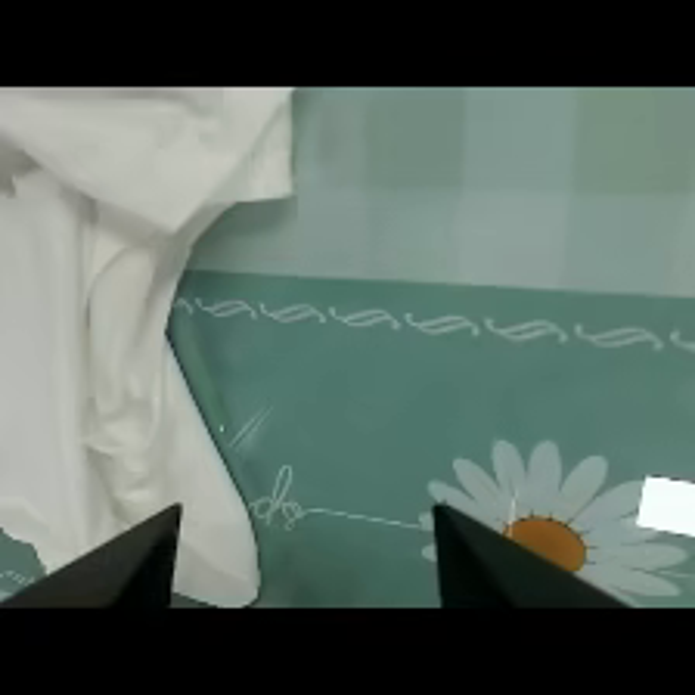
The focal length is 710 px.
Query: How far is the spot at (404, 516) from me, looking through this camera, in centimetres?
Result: 37.2
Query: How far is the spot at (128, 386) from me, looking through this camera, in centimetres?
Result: 39.8
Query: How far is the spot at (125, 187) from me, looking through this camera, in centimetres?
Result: 34.2
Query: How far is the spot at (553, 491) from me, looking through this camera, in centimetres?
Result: 33.4
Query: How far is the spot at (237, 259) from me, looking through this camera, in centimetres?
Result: 34.0
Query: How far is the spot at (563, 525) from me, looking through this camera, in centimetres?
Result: 33.9
